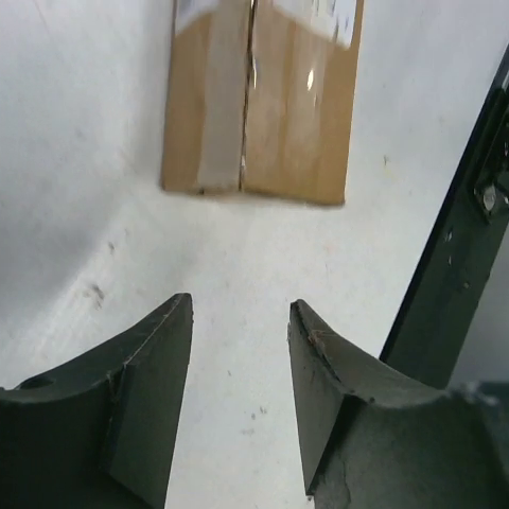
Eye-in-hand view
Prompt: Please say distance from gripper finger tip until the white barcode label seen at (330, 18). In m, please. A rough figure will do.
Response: 0.15

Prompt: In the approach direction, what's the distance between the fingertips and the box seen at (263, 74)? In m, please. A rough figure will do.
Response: 0.10

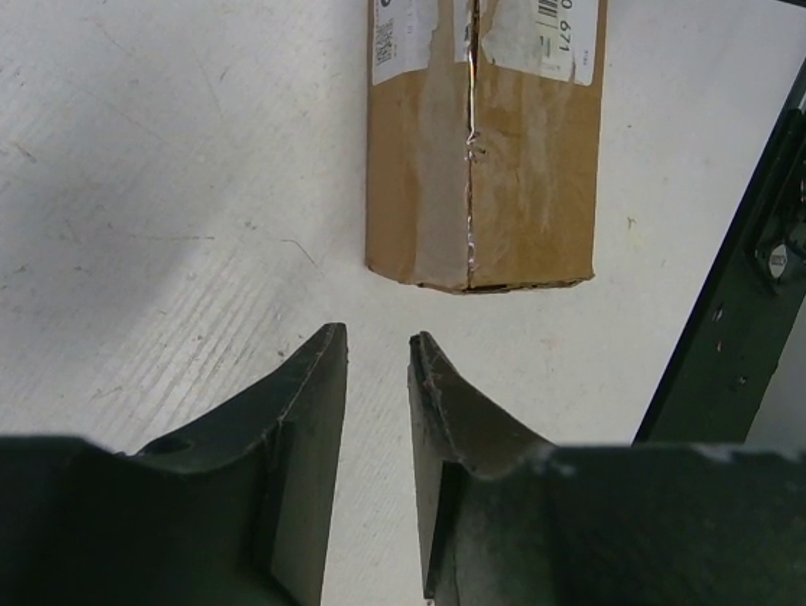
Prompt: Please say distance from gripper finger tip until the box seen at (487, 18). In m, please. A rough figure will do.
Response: 0.12

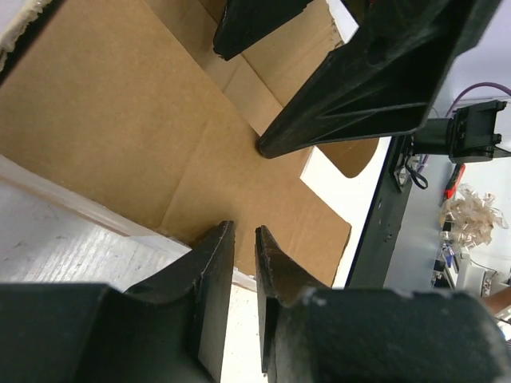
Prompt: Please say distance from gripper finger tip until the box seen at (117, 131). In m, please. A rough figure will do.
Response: 0.07

